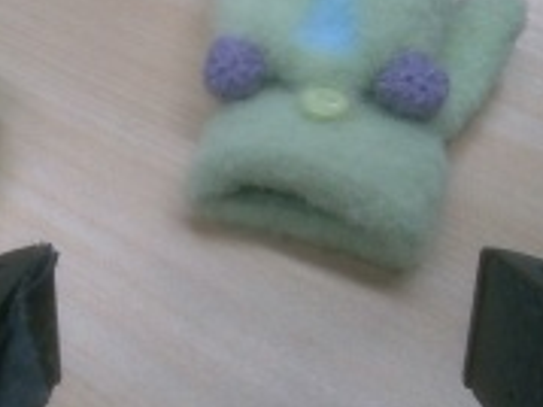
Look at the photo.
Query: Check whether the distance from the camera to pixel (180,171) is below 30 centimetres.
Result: yes
